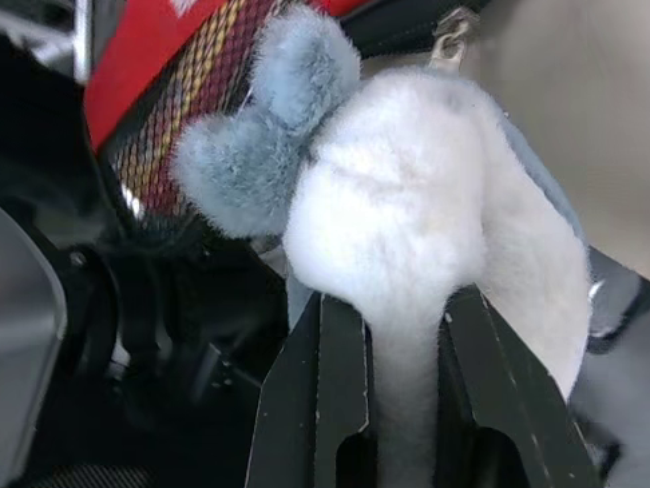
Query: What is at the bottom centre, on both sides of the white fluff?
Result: Black gripper jaws
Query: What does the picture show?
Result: A black gripper closes around part of a fluffy white and blue-grey plush item, with red fabric, mesh and dark objects around it.
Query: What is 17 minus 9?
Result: 8
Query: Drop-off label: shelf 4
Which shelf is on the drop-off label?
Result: Shelf 4
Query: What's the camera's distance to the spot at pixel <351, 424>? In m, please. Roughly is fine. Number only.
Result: 0.06
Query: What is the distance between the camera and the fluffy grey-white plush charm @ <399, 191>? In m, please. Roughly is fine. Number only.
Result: 0.08
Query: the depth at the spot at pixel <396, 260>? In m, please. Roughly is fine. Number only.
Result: 0.07
